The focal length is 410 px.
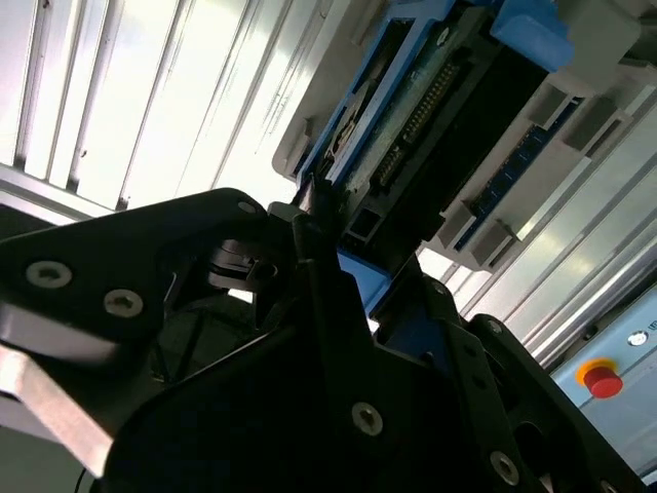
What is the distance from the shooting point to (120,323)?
0.211ft

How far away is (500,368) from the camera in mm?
107

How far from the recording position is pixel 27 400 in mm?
64

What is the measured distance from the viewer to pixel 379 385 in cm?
7.2

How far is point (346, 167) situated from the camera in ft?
0.488

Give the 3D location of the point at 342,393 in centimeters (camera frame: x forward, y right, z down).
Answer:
(6.7, 0.3, 2.5)

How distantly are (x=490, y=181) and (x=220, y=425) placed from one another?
0.991 ft

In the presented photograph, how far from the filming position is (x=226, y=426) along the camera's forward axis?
61 mm

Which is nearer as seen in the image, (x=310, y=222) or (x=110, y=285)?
(x=110, y=285)

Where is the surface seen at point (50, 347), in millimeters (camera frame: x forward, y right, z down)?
(62, -42, 16)

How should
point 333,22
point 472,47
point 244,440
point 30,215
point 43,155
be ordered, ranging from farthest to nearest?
point 30,215 > point 43,155 > point 333,22 > point 472,47 > point 244,440

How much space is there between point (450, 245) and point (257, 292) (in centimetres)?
24.3

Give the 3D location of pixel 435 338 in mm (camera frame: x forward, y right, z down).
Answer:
(99, 27, 23)

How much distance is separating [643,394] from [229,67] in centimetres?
49.4

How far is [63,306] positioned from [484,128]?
0.103 metres

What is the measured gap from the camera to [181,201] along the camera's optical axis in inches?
3.87

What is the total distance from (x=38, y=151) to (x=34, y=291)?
0.316 m

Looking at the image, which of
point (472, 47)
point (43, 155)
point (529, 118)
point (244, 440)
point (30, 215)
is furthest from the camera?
point (30, 215)

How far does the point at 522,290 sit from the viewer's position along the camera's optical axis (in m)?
0.382

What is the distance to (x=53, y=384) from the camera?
61mm

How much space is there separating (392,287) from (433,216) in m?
0.027

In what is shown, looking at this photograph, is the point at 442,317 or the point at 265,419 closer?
the point at 265,419
